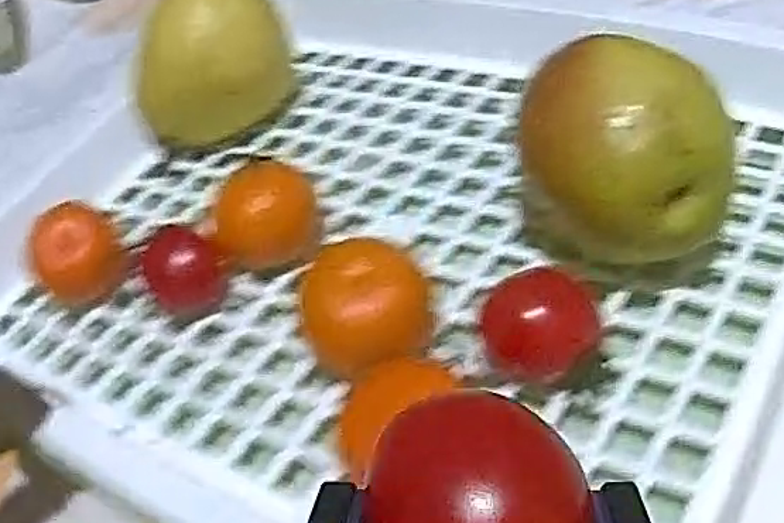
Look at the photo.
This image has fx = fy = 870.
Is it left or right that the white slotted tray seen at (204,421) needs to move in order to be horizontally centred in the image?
right
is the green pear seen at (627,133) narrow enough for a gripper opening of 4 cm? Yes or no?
no
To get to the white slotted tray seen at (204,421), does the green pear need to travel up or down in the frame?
down
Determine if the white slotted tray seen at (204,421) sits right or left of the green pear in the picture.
left
